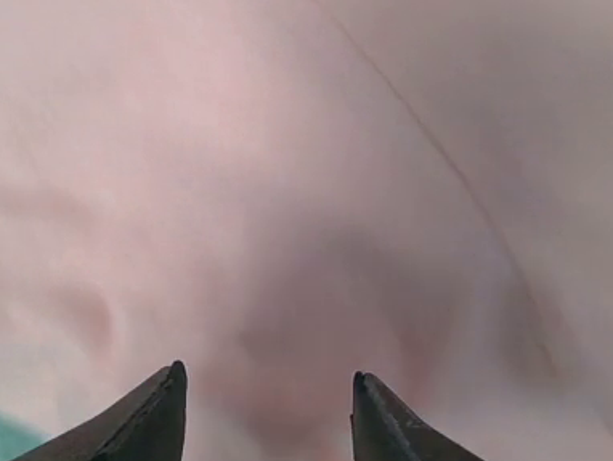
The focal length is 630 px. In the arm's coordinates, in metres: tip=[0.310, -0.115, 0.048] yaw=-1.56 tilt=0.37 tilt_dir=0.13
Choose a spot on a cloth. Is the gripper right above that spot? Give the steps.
Cloth: at (475, 161)
Spot straight below the gripper: (280, 298)
Error right in the picture ≈ 0.050 m
Error up in the picture ≈ 0.042 m
Picture right, in the arm's axes = (cos(yaw), sin(yaw)) = (cos(-1.56), sin(-1.56)) = (0.011, -1.000)
Picture up, in the arm's axes = (-sin(yaw), cos(yaw)) = (1.000, 0.011)
Move = error right × picture right + error up × picture up = 0.050 × (0.011, -1.000) + 0.042 × (1.000, 0.011) = (0.043, -0.050) m
Goal = tip + move = (0.310, -0.115) + (0.043, -0.050) = (0.353, -0.165) m
Length of the move = √(0.043² + (-0.050)²) = 0.066 m
Lined up (within 0.02 m)? 0.066 ≥ 0.02, so no
